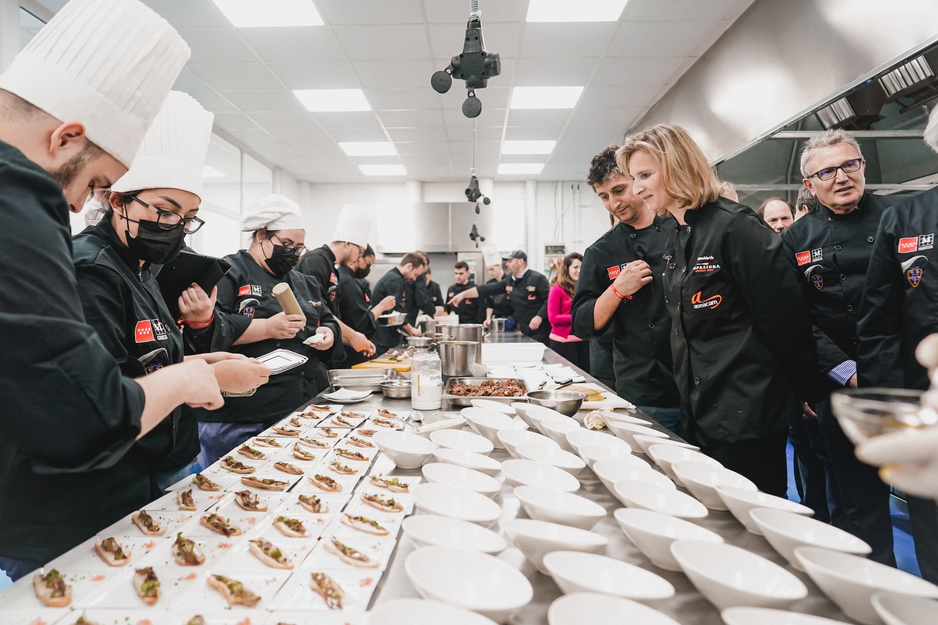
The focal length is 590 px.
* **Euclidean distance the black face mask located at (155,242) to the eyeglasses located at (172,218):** 0.2 feet
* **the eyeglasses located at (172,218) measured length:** 0.6 feet
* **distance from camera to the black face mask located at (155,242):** 4.3 feet
